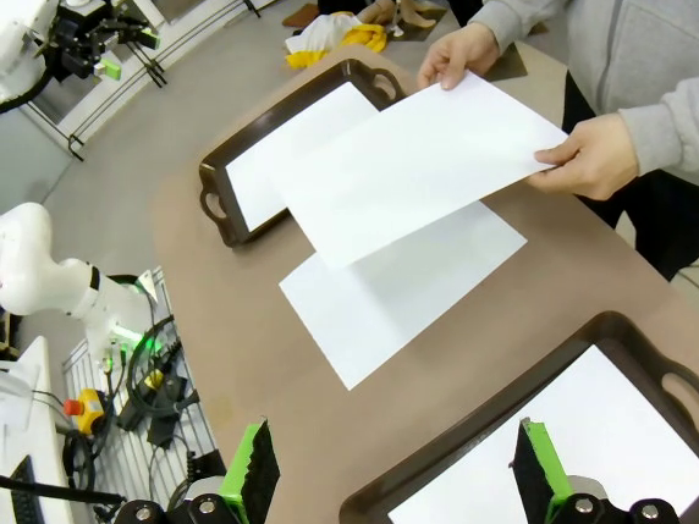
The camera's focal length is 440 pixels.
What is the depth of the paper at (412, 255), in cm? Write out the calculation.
True span ≈ 28.8 cm
Edges: (313, 337), (476, 203)
Apparent span = √((476 - 313)² + (337 - 203)²) = 211 px
Depth = focal length · true span / apparent span = 440 · 28.8 / 211 = 60.1 cm
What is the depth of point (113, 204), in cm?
259.0
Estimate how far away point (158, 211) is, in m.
0.837
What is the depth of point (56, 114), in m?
3.032
